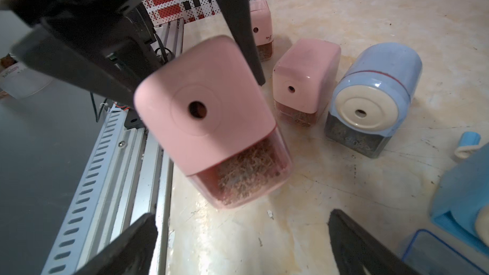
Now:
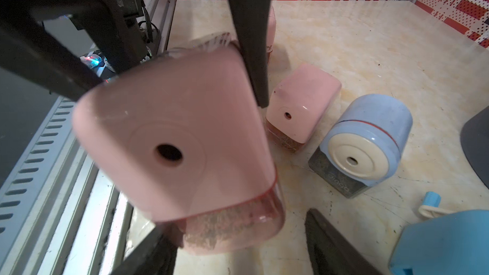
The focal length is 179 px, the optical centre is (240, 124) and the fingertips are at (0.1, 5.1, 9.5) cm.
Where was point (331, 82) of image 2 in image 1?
[329, 47]
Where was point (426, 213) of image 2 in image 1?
[464, 155]
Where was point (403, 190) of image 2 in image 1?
[437, 140]
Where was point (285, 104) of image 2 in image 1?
[286, 79]
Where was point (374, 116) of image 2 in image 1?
[374, 63]
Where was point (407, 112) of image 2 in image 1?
[412, 52]
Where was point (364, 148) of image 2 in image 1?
[368, 95]
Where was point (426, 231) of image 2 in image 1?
[461, 169]
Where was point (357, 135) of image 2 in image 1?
[358, 85]
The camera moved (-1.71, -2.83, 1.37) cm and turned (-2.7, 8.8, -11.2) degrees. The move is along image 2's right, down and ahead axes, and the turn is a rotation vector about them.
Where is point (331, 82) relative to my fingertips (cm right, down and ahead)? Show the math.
Same point in image 1: (329, 47)
Lens distortion: small, but non-square pixels can throw off triangulation
Estimated depth ≈ 19.3 cm
Right of the camera ≈ 9.8 cm
Down from the camera ≈ -4.2 cm
Offset = (right, down, depth) − fingertips = (9.8, -4.2, 19.3) − (0.1, 5.1, 9.5) = (9.7, -9.3, 9.8) cm
Between the fingers? no
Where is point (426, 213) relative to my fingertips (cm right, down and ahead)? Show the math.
Same point in image 1: (464, 155)
Lens distortion: small, but non-square pixels can throw off triangulation
Estimated depth ≈ 17.6 cm
Right of the camera ≈ 18.3 cm
Down from the camera ≈ 8.3 cm
Offset = (right, down, depth) − fingertips = (18.3, 8.3, 17.6) − (0.1, 5.1, 9.5) = (18.2, 3.2, 8.1) cm
Between the fingers? no
